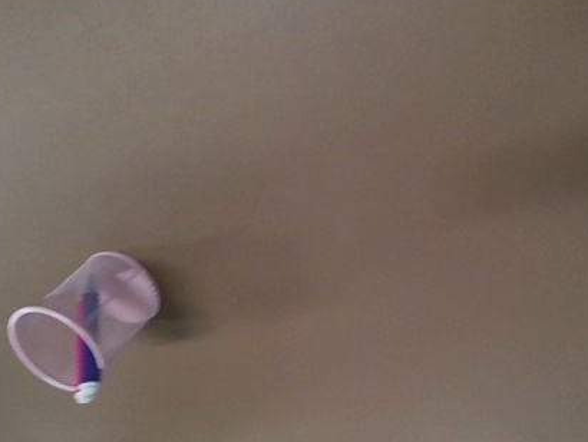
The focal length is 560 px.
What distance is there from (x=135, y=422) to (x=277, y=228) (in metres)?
0.352

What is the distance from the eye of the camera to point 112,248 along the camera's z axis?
1.757 ft

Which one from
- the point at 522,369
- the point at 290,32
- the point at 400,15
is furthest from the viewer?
the point at 522,369

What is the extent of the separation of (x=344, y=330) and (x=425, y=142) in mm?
188

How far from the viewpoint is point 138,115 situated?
0.457m

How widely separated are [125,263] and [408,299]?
26.4 cm

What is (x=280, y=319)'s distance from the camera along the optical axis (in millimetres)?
506

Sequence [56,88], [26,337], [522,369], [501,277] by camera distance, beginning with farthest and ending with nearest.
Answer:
1. [26,337]
2. [56,88]
3. [522,369]
4. [501,277]

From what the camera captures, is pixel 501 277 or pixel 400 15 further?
pixel 501 277

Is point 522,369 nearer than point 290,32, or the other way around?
point 290,32

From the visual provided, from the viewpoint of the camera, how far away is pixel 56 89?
1.551 feet

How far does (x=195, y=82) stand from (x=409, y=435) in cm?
37.3

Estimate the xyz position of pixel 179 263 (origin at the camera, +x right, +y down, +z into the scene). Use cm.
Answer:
(-10.3, 3.9, 51.5)

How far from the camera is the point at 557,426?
17.93 inches

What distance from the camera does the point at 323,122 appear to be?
405 mm

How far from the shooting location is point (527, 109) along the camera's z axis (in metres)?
0.353

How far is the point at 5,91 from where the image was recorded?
492 mm

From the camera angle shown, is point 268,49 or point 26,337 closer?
point 268,49

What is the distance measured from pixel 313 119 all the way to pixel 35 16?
0.230m

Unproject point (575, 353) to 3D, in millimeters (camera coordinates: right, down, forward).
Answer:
(224, 105, 418)

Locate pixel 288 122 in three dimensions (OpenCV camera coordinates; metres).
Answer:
(-0.003, -0.071, 0.415)

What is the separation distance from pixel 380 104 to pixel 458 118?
0.053m

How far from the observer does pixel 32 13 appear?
448mm
